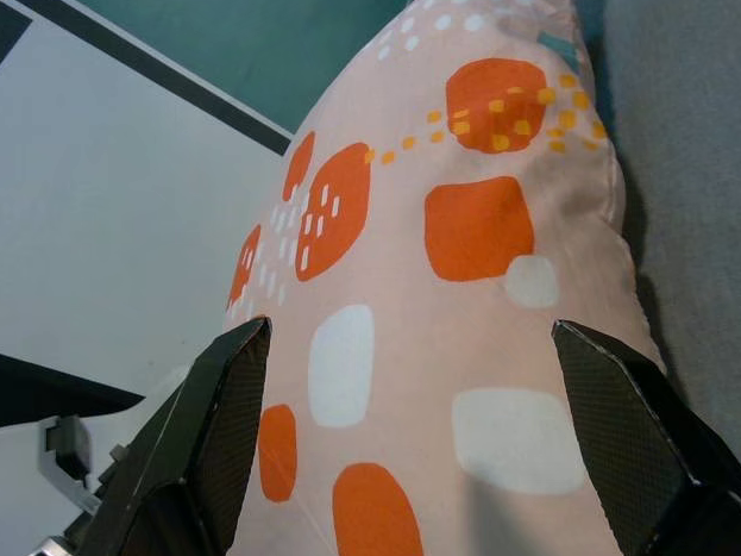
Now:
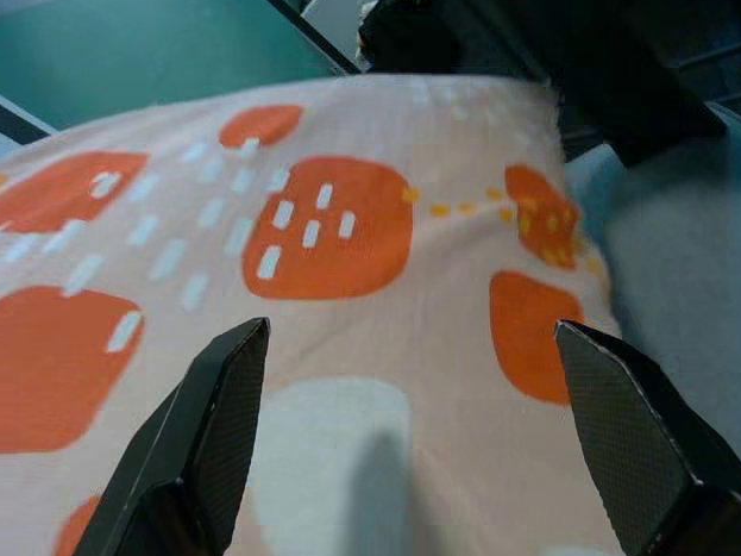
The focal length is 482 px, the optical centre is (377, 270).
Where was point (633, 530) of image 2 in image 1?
on the gripper
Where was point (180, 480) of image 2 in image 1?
on the gripper
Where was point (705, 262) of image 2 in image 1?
out of view
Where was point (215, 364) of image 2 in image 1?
on the gripper
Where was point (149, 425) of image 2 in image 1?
on the gripper
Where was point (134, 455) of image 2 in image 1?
on the gripper
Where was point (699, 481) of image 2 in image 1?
on the gripper
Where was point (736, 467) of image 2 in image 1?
on the gripper
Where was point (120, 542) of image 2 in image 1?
on the gripper
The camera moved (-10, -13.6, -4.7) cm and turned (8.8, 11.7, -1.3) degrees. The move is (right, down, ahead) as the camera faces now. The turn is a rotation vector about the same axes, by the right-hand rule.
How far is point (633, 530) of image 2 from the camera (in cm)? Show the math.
Match in image 1: it moves with the camera, so can't triangulate
Depth ≈ 7.9 cm
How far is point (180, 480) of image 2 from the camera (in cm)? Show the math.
Match in image 1: it moves with the camera, so can't triangulate
Depth ≈ 6.4 cm
